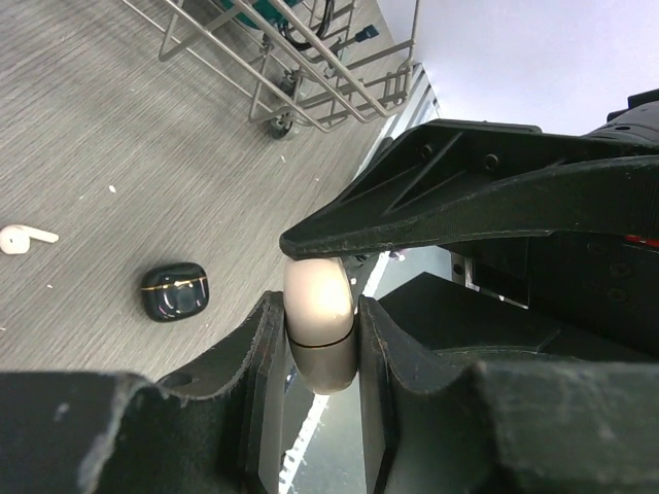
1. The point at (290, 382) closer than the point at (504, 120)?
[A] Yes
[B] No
[A]
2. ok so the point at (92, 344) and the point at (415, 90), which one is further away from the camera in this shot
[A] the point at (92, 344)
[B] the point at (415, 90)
[B]
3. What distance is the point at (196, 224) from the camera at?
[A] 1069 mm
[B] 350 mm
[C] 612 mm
[B]
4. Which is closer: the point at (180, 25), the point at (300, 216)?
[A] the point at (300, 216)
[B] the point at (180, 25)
[B]
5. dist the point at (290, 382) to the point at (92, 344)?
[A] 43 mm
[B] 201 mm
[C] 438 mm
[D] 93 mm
[B]
